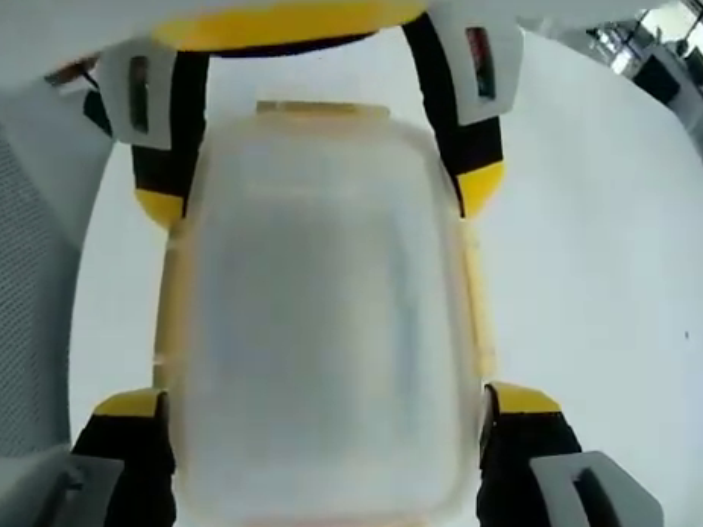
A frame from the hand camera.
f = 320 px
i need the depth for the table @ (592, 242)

Around 9.0 inches.

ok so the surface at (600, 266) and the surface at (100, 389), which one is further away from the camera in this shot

The surface at (600, 266).

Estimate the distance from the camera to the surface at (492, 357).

Around 7.1 inches.

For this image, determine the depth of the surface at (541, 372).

Around 7.2 inches.

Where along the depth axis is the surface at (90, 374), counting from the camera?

Around 5.5 inches.

